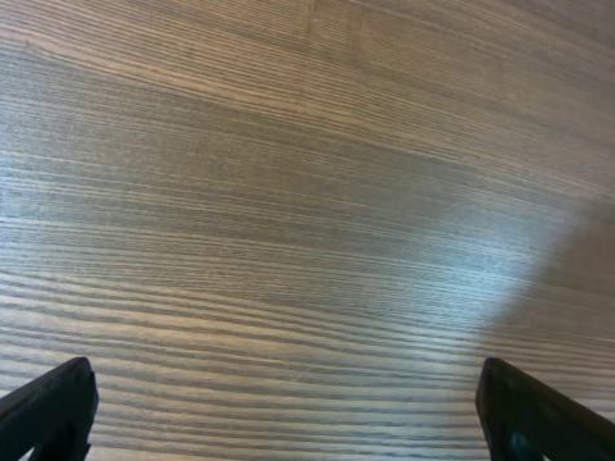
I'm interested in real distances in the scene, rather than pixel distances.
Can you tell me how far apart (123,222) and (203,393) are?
0.356 feet

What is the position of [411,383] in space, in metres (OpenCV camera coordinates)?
(0.071, 0.105, 0.286)

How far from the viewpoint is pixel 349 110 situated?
0.956ft

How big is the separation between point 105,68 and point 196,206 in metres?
0.096

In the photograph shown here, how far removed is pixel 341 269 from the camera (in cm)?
27.6

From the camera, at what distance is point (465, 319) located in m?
0.307

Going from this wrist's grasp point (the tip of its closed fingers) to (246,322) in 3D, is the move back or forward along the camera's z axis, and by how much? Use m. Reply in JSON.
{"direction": "forward", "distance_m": 0.155}

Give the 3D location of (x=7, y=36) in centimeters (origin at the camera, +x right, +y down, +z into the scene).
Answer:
(-16.6, -10.7, 22.1)

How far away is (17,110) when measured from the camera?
21.8cm

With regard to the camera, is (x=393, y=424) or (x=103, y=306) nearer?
(x=103, y=306)

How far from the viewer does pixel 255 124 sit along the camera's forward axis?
26.6 cm

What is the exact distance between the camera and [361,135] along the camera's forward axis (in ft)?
0.961

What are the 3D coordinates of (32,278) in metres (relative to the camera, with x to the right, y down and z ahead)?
(-0.146, 0.025, 0.213)

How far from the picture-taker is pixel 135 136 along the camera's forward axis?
0.239 meters

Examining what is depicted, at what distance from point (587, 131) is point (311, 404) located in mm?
334

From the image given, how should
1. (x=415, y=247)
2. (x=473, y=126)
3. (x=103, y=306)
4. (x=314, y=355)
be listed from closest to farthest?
(x=103, y=306), (x=314, y=355), (x=415, y=247), (x=473, y=126)

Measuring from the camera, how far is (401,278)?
0.292m

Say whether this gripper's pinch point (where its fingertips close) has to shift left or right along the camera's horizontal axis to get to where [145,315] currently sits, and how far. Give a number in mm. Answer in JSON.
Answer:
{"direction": "left", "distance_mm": 87}

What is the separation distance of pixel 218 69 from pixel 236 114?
0.031 metres

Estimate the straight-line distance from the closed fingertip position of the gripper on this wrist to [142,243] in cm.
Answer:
16.7

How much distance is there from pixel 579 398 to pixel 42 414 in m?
0.389

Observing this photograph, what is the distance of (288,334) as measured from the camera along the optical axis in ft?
0.849

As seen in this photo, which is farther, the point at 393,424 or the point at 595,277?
the point at 595,277

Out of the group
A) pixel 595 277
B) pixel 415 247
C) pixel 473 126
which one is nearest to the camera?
pixel 415 247

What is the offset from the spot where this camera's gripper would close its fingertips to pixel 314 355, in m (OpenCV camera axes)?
(0.009, 0.045, 0.168)

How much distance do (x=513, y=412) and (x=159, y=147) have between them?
0.222m

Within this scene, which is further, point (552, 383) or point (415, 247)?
point (552, 383)
